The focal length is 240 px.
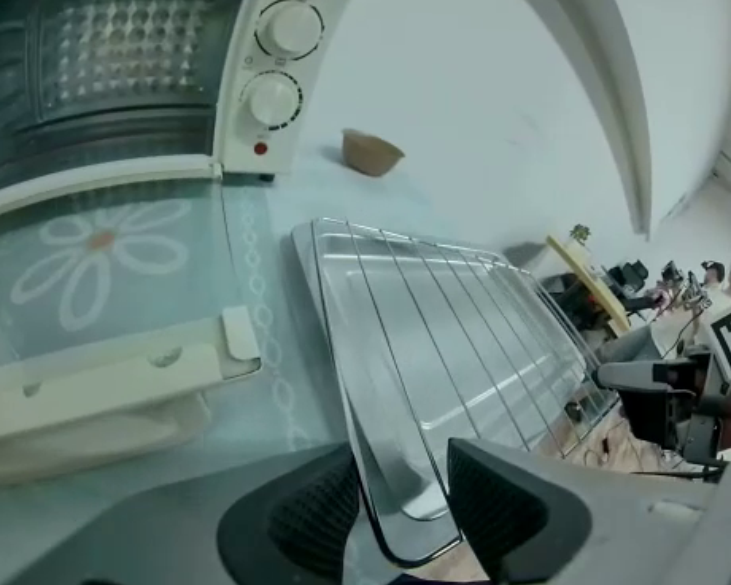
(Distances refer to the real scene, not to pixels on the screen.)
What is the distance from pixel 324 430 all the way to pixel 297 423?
0.015 m

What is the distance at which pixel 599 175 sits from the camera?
0.933 metres

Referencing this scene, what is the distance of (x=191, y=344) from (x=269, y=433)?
63 millimetres

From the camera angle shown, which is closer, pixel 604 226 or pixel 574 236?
pixel 574 236

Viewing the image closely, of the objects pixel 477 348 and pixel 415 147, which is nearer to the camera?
pixel 477 348

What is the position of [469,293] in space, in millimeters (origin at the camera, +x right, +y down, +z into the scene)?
(119, -1, 258)

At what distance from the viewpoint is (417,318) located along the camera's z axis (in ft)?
0.655

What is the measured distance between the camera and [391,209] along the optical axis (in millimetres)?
339

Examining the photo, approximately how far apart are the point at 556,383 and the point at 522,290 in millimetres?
144

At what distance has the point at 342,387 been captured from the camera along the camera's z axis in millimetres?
122

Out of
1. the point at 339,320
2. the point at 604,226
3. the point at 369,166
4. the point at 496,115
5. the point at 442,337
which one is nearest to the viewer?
the point at 339,320

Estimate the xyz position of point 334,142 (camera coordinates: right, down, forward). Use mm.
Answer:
(-71, -311, 467)

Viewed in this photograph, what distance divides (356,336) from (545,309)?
27.5 centimetres

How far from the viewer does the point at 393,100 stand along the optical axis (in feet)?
1.698

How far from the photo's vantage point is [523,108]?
594 millimetres

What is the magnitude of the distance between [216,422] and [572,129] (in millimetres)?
1315

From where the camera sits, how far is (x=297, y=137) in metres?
0.220

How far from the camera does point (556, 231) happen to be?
1.232 m

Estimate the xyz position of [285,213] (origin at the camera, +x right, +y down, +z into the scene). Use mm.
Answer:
(-81, -79, 238)

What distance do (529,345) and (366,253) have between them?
21.4 cm

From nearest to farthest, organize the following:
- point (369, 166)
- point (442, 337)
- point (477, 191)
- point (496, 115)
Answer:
point (442, 337)
point (369, 166)
point (496, 115)
point (477, 191)

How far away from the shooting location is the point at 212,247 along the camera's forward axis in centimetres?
17.5

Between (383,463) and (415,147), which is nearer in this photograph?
(383,463)
